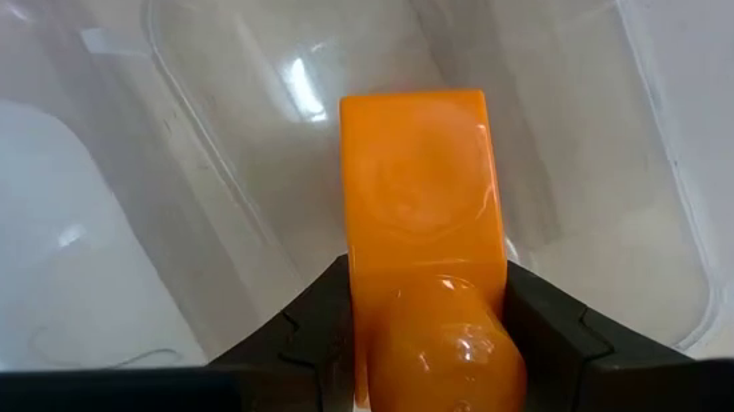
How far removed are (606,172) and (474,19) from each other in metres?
0.060

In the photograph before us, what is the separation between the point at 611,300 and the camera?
0.138 metres

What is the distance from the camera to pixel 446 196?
8.6 centimetres

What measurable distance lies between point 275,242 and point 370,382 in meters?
0.071

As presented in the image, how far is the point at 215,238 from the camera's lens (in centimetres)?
13.8

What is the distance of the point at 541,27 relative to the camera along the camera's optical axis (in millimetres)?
117

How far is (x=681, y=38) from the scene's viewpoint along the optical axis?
116mm

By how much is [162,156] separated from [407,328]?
9.7cm

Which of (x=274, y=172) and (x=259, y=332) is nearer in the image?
(x=259, y=332)

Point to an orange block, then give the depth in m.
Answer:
[423,222], 0.085 m

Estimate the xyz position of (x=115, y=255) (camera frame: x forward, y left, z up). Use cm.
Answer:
(14.1, 8.0, -1.6)

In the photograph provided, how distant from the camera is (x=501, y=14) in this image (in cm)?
11.7

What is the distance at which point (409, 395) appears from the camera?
2.69 inches

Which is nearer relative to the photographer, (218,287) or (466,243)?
(466,243)

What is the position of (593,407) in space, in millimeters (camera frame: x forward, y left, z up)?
(57, -30, -27)

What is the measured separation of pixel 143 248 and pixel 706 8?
0.178 metres

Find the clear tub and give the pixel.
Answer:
[603, 168]

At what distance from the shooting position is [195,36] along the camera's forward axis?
0.402 feet
